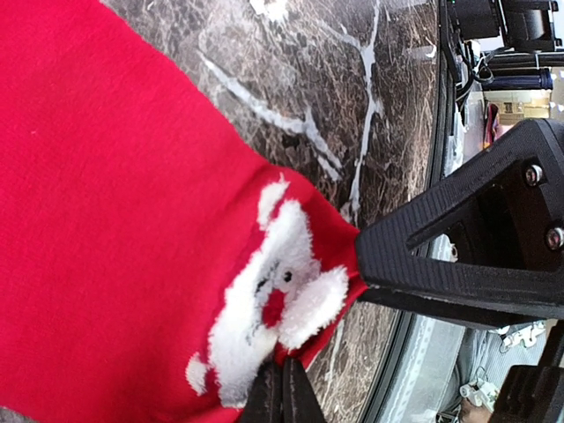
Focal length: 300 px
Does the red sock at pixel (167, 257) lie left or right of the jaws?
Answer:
With the gripper as reference, the red sock at pixel (167, 257) sits to the left.
